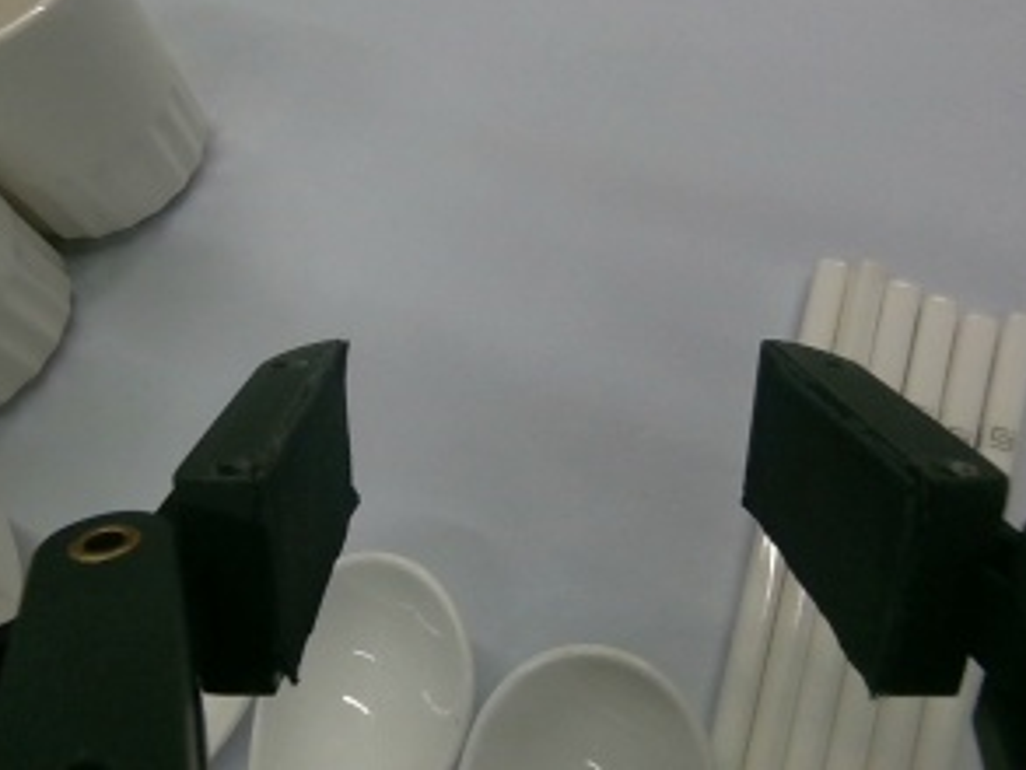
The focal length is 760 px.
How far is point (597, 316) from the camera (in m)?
0.190
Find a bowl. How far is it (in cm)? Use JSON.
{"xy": [586, 708], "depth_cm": 13.8}
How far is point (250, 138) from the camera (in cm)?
23.5
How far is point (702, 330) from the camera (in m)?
0.184
